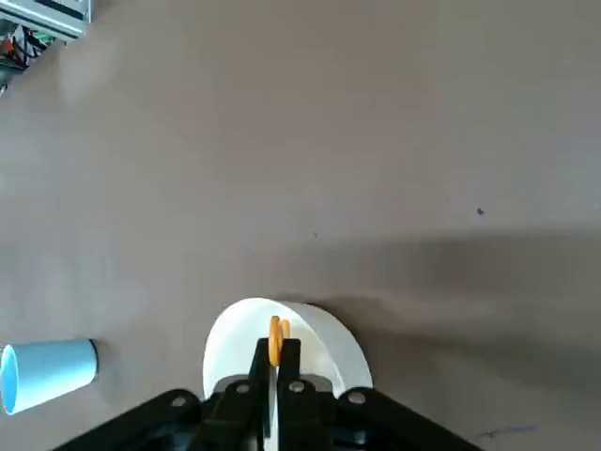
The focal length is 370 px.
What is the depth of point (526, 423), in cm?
17.1
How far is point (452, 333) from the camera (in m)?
0.192
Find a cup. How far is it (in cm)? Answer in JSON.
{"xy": [40, 371], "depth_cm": 40.2}
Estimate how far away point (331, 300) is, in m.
0.239
